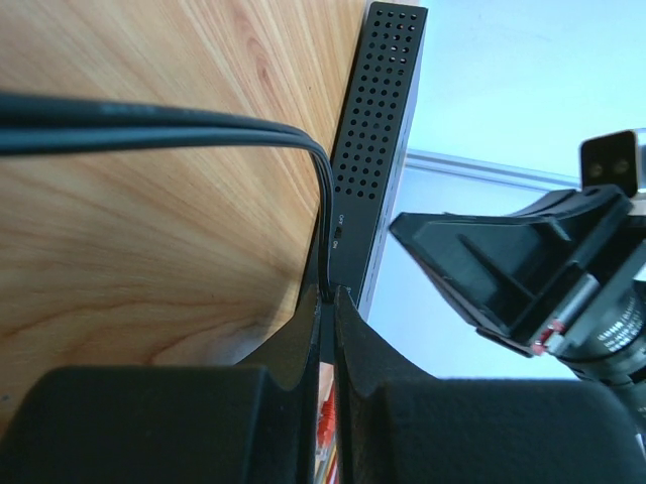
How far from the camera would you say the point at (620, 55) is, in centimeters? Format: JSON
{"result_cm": 53}
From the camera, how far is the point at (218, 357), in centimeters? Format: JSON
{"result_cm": 10}
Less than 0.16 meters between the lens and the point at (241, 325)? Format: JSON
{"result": true}
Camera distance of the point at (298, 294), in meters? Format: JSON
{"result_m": 0.17}
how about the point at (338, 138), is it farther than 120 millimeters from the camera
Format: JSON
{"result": true}
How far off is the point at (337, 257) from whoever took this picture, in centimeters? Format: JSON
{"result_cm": 17}
